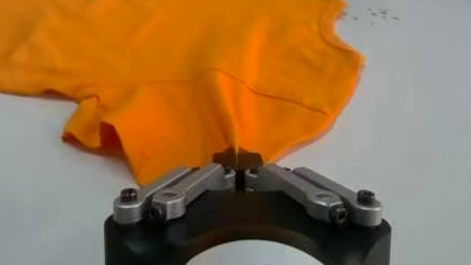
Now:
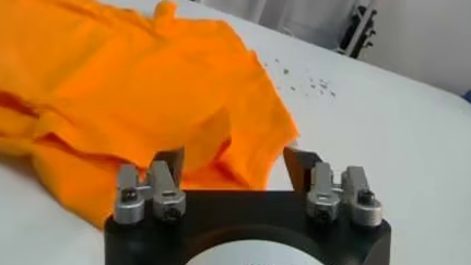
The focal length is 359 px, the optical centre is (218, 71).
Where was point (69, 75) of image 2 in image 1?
[149, 35]
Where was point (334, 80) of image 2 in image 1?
[392, 6]
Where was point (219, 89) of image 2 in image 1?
[288, 28]
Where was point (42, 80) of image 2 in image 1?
[127, 43]
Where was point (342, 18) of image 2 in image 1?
out of view
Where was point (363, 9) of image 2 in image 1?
out of view
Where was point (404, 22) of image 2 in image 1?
out of view
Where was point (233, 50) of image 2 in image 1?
out of view
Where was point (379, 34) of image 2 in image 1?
out of view
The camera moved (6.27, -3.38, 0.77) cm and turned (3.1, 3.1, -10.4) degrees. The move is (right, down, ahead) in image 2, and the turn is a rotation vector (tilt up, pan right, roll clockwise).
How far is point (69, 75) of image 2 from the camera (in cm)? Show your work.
Match in image 1: (149, 35)
Lens distortion: small
Without the rotation = (149, 35) rotated by (-3.1, -3.1, 10.4) degrees = (135, 40)
Disparity in x = 135 - 69 = 66 px
Pixels from centre = 135 - 218 = -83 px
Depth = (focal length * move right - pixels from centre * move ahead) / disparity = (359 * 6.27 - (-83) * 0.77) / 66 = (2250.93 - (-63.91)) / 66 = 2314.84 / 66 = 35.1 cm
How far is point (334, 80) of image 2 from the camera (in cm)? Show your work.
Match in image 1: (392, 6)
Lens distortion: small
Without the rotation = (392, 6) rotated by (-3.1, -3.1, 10.4) degrees = (375, 57)
Disparity in x = 375 - 334 = 41 px
Pixels from centre = 375 - 218 = 157 px
Depth = (focal length * move right - pixels from centre * move ahead) / disparity = (359 * 6.27 - 157 * 0.77) / 41 = (2250.93 - 120.89) / 41 = 2130.04 / 41 = 52.0 cm
